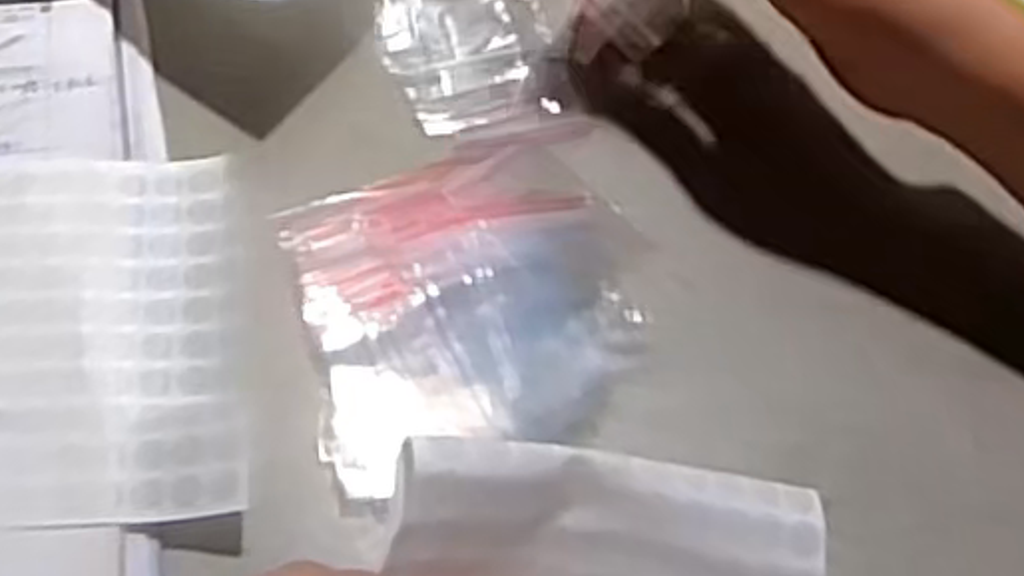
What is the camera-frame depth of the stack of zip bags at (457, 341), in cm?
41.3
